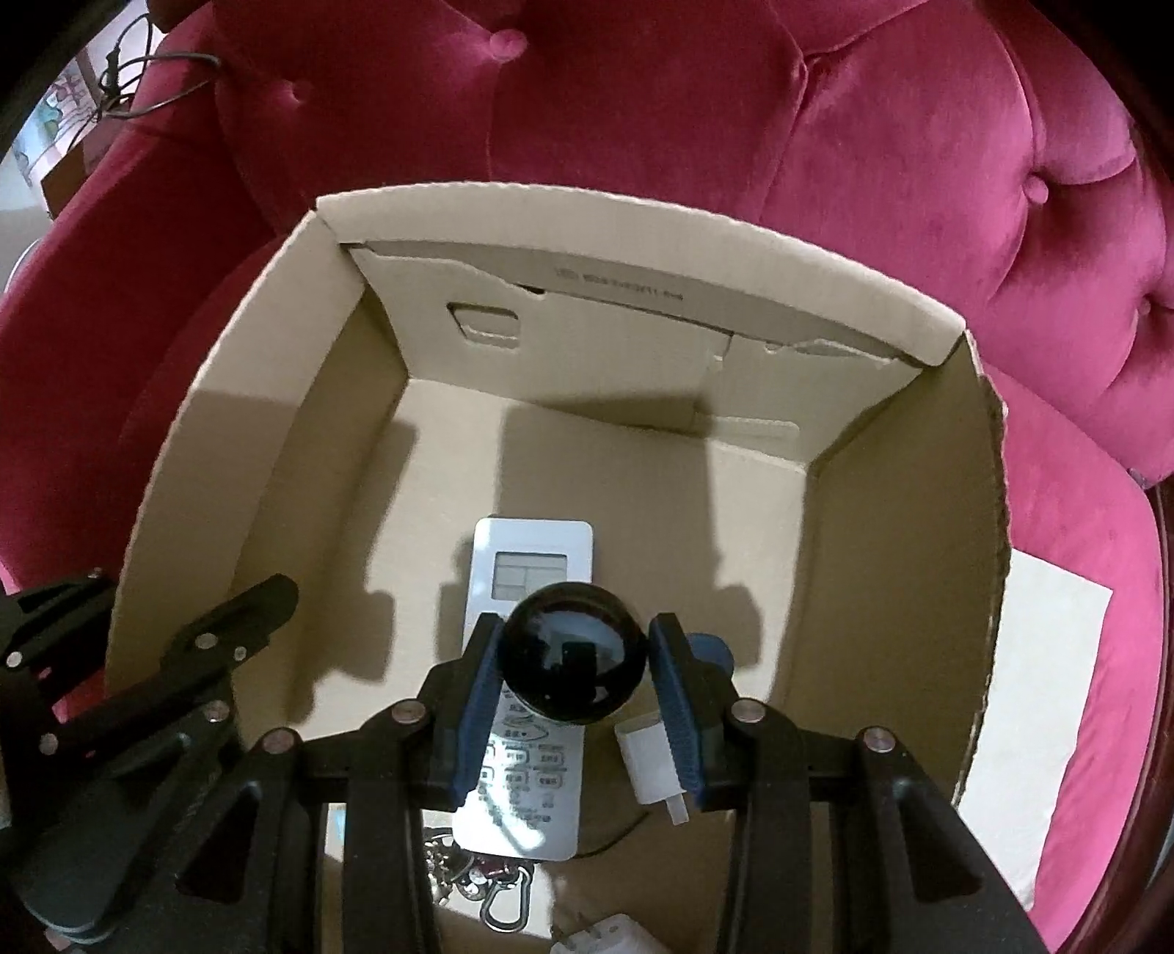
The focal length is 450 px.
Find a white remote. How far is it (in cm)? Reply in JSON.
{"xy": [523, 803], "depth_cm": 13.4}
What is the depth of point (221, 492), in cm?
10.6
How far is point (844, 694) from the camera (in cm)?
11.9
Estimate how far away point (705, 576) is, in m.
0.181
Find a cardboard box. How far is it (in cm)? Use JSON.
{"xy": [772, 432], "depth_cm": 17.6}
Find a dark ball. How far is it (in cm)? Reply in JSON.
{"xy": [572, 654], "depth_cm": 10.1}
